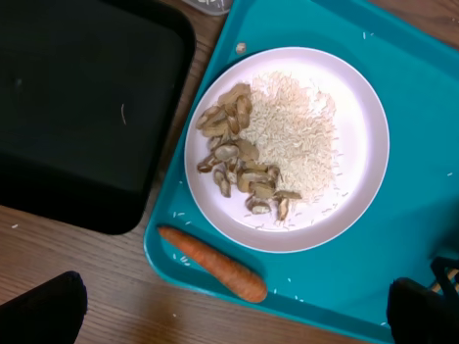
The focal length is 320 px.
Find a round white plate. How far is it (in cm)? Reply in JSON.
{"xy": [353, 147], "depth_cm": 30.5}
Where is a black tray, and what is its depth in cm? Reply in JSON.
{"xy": [42, 98], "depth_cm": 26.7}
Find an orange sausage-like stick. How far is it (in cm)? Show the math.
Pixel: (212, 264)
Opposite edges: (161, 227), (265, 297)
Size in the image = √((265 - 161)² + (297 - 227)²) = 125 px
Real size ≈ 12.5 cm
Distance = focal length × real size / size in the image = 320 × 12.5 / 125 = 32.0 cm
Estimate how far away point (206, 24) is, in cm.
26.7
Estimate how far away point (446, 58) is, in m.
0.286
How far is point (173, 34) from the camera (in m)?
0.264
